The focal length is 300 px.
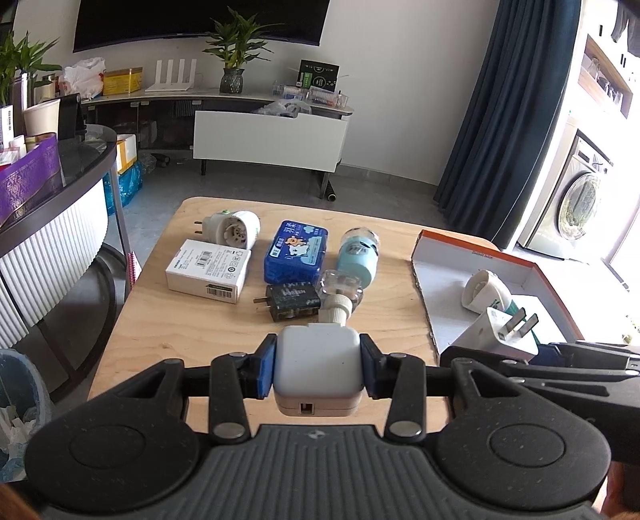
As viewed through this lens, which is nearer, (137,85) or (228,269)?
(228,269)

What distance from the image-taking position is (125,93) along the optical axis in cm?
100.4

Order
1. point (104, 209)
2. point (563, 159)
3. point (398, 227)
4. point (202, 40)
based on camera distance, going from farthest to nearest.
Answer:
point (563, 159) > point (202, 40) > point (104, 209) > point (398, 227)

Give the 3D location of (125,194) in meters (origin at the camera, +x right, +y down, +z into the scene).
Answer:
(-0.790, -0.326, 1.009)

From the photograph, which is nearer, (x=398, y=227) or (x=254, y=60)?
(x=398, y=227)

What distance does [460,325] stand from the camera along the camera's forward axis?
0.316 m

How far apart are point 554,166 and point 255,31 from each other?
1674 millimetres

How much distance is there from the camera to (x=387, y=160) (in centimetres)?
162.7

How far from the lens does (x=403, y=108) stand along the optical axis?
141.2 centimetres

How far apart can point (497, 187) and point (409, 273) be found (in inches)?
43.59

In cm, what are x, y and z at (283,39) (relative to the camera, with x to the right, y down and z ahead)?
(-16.7, -110.6, 108.8)

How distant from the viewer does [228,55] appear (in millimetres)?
986

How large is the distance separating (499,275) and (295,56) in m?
1.381

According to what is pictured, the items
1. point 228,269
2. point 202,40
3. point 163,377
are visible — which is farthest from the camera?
point 202,40

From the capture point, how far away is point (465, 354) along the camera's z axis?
13.5cm

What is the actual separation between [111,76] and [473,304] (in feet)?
5.388

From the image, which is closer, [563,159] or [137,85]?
[137,85]

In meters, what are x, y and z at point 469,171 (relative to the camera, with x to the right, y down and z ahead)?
(0.750, -0.517, 1.303)

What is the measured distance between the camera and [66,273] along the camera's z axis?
381mm

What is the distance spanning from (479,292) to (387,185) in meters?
1.513

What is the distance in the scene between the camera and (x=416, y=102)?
138.5cm

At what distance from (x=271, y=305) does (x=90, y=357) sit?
1.835 feet

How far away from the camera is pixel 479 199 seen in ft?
4.190
